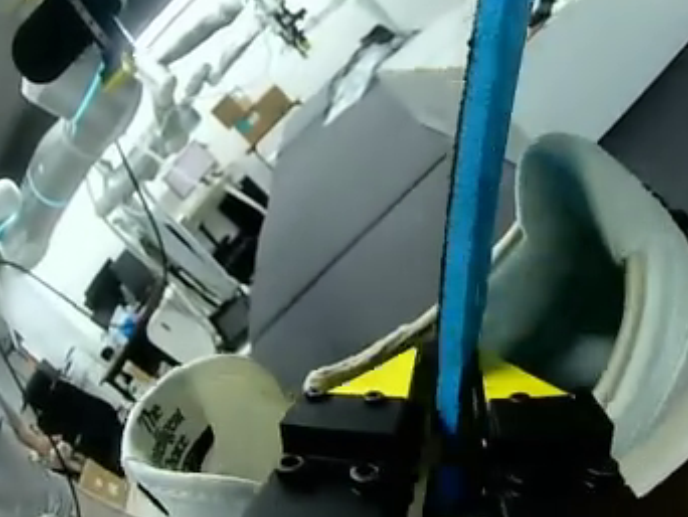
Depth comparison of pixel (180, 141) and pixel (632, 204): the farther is pixel (180, 141).
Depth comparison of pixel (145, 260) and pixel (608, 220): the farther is pixel (145, 260).
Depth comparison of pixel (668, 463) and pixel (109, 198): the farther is pixel (109, 198).
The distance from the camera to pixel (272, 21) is 1.4 metres.
